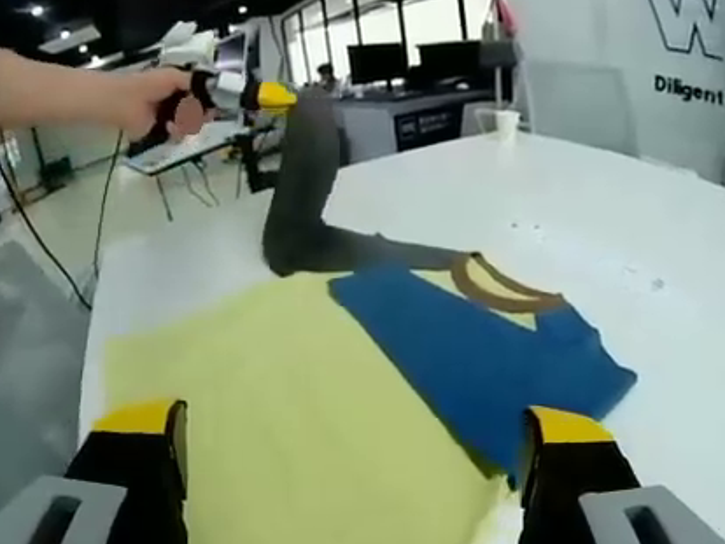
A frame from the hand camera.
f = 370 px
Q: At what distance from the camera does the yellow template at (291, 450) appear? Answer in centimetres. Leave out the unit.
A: 24.5
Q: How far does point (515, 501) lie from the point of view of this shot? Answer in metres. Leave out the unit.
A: 0.187
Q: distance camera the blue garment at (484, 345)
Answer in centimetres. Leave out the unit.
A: 31.0
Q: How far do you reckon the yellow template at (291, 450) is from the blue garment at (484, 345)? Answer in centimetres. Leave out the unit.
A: 18.2
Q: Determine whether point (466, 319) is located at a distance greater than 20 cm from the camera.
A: yes
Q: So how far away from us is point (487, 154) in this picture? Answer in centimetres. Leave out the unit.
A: 83.2
